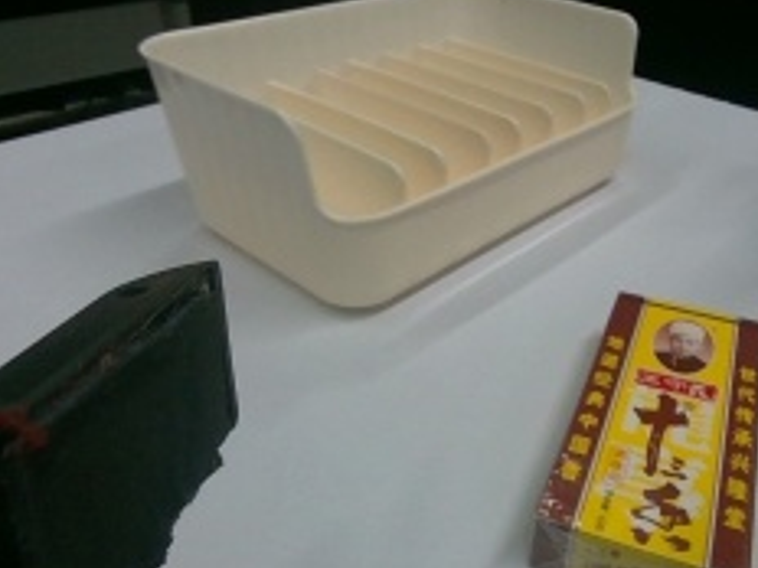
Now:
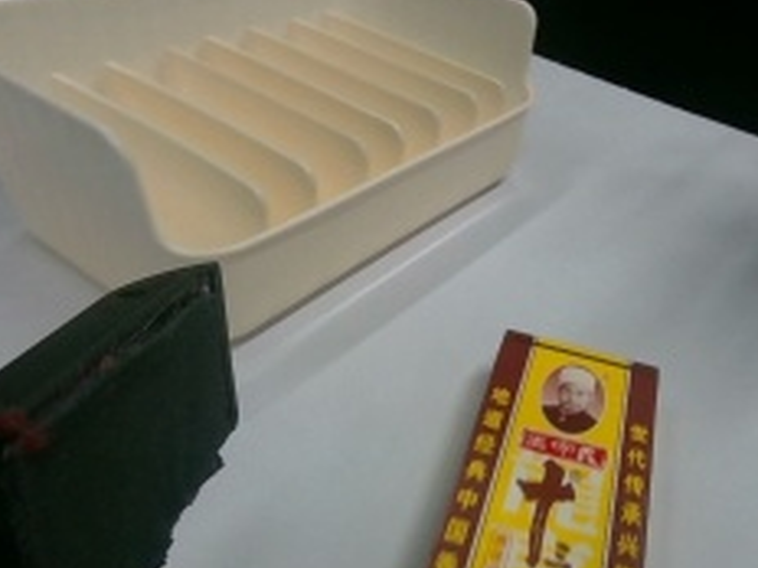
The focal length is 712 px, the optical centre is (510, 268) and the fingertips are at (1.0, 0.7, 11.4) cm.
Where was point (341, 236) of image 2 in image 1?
[468, 215]
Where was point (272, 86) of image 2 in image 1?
[405, 95]
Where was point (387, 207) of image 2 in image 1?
[508, 192]
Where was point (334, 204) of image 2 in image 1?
[462, 183]
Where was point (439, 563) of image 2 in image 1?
[564, 468]
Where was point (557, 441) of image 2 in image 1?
[670, 379]
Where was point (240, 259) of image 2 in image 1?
[385, 226]
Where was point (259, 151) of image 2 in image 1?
[398, 141]
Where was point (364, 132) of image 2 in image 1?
[486, 125]
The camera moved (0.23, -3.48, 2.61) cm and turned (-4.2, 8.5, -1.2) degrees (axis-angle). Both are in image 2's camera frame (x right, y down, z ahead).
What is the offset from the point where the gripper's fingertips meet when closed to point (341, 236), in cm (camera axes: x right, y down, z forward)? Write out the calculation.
Match in image 1: (468, 215)
Lens distortion: small
With the camera's turn undone = (468, 215) rotated by (4.2, -8.5, 1.2) degrees = (361, 158)
Parallax in y = 158 − 236 = -78 px
Pixels from centre = 158 − 268 = -110 px
Depth = (focal length × move down − pixels from centre × move ahead) / parallax = (712 × (-3.48) − (-110) × 2.61) / (-78) = (-2477.76 − (-287.1)) / (-78) = -2190.66 / (-78) = 28.1 cm
Right of the camera = (x − centre x) × depth / focal length = (341 − 510) × 28.1 / 712 = -6.7 cm
Down from the camera = (y − centre y) × depth / focal length = (236 − 268) × 28.1 / 712 = -1.3 cm
From the fingertips = (right, down, depth) − fingertips = (-6.7, -1.3, 28.1) − (1.0, 0.7, 11.4) = (-7.7, -2.0, 16.7) cm
Between the fingers? no
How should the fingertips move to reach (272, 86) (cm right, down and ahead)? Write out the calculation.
Match in image 1: (405, 95)
Lens distortion: small
With the camera's turn undone = (405, 95) rotated by (4.2, -8.5, 1.2) degrees = (295, 28)
Parallax in y = 28 − 86 = -58 px
Pixels from centre = 28 − 268 = -240 px
Depth = (focal length × move down − pixels from centre × move ahead) / parallax = (712 × (-3.48) − (-240) × 2.61) / (-58) = (-2477.76 − (-626.4)) / (-58) = -1851.36 / (-58) = 31.9 cm
Right of the camera = (x − centre x) × depth / focal length = (272 − 510) × 31.9 / 712 = -10.7 cm
Down from the camera = (y − centre y) × depth / focal length = (86 − 268) × 31.9 / 712 = -8.2 cm
From the fingertips = (right, down, depth) − fingertips = (-10.7, -8.2, 31.9) − (1.0, 0.7, 11.4) = (-11.7, -8.9, 20.5) cm
Between the fingers? no
